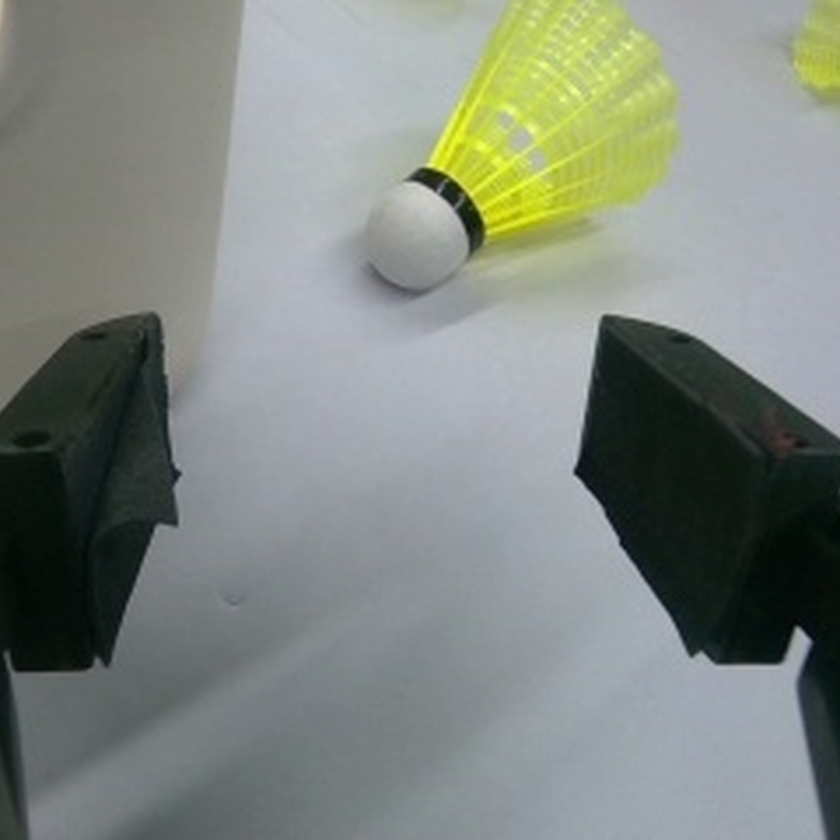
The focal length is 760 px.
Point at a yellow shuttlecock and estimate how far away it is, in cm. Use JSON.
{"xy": [558, 138], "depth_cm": 18.9}
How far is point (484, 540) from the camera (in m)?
0.163
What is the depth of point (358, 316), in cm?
19.5
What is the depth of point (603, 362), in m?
0.105
